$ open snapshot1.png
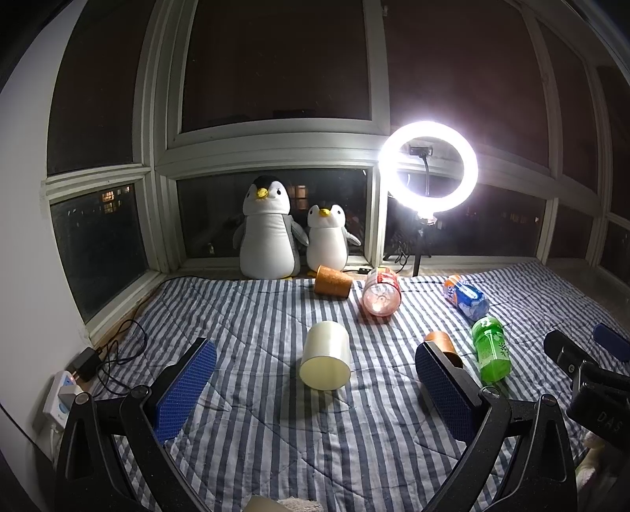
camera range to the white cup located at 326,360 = 314 millimetres
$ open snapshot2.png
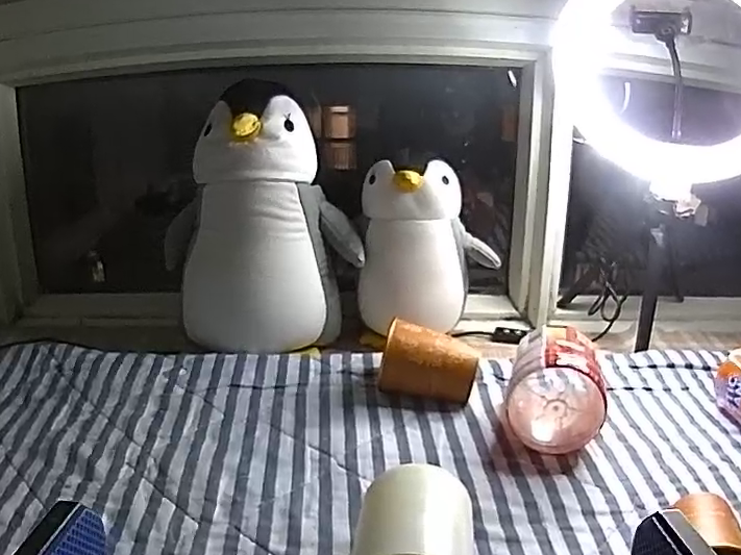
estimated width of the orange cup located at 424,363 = 87 millimetres
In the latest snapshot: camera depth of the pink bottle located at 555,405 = 501 millimetres
